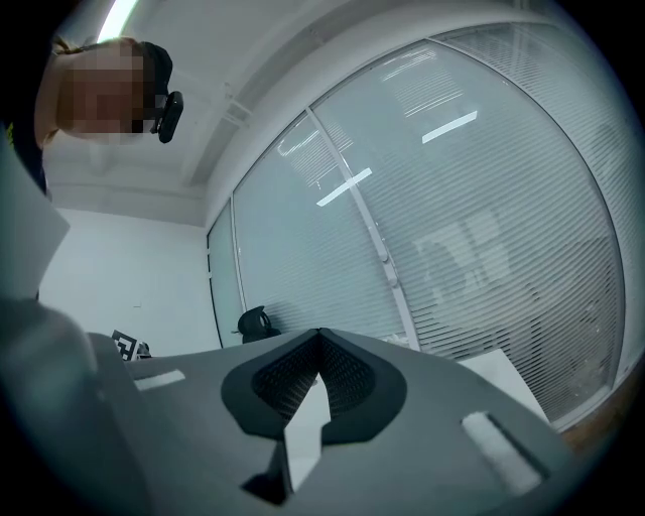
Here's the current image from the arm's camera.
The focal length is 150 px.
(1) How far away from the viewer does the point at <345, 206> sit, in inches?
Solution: ~26.4 inches
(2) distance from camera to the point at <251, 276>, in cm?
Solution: ~108.6 centimeters
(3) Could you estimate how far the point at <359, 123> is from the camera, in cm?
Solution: ~63.6 centimeters
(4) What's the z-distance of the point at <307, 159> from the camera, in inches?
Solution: ~32.3 inches
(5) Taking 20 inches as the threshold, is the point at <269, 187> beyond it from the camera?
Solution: Yes
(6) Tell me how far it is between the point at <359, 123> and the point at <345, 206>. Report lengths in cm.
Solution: ~47.7 centimeters
